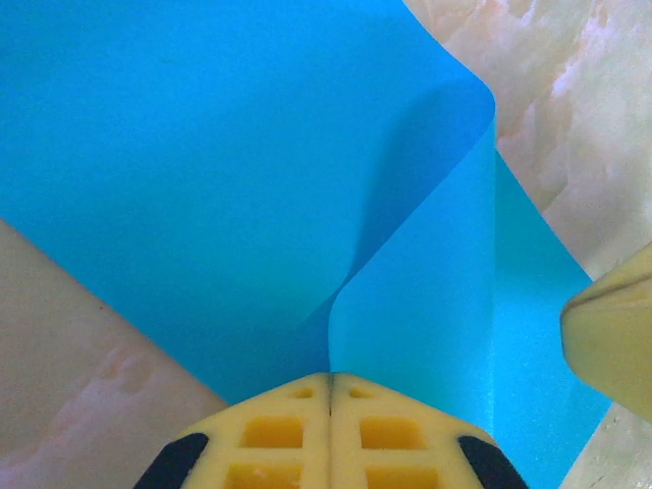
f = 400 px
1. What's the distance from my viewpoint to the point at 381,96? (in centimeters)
Estimated at 10.0 cm.
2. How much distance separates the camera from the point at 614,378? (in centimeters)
Its depth is about 7.9 cm.
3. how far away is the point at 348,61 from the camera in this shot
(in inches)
That's 3.8 in.
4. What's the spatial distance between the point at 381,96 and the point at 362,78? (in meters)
Approximately 0.007 m.
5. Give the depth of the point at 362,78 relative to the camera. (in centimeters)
About 9.8 cm.
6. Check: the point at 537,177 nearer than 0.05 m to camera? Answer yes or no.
no
